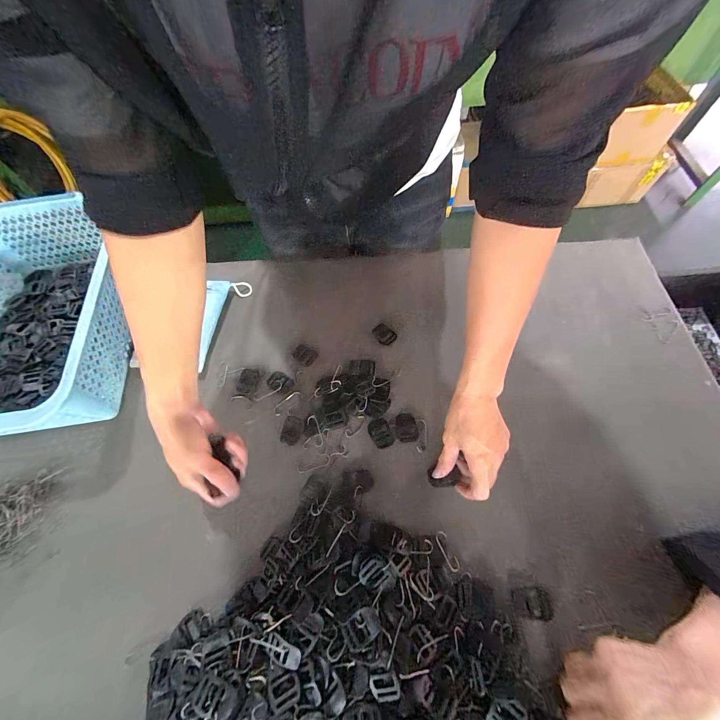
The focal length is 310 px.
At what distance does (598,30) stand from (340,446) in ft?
1.356

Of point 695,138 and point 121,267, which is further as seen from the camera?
point 695,138

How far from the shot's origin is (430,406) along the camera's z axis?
432mm

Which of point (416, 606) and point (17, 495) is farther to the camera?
point (17, 495)

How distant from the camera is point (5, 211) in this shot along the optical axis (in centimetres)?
51.8

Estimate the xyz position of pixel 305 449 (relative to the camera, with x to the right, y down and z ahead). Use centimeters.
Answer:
(-7.4, 12.0, 41.7)

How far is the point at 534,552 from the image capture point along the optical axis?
0.350 m

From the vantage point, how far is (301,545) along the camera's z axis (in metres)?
0.355

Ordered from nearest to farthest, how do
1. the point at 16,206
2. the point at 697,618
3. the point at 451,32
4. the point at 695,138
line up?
1. the point at 451,32
2. the point at 697,618
3. the point at 16,206
4. the point at 695,138

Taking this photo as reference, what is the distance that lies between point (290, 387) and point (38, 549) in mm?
368

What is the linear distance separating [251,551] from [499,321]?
15.00 inches

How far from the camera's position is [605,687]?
0.882ft

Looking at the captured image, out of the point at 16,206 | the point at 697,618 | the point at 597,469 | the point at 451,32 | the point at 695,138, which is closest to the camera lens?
the point at 451,32

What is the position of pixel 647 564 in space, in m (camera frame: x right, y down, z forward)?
(0.313, 0.223, 0.339)

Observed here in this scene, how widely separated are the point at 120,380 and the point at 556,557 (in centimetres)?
62.0

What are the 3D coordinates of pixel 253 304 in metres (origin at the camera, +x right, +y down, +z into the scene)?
(-0.183, -0.095, 0.533)

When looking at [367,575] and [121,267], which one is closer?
[121,267]

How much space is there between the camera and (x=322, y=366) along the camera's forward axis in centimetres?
46.5

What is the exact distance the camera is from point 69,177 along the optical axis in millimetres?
1167

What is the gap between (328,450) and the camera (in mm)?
416

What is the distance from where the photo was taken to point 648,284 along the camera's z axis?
1.613 ft

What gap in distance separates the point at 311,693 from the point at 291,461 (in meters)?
0.223

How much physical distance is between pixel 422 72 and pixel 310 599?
0.457 m
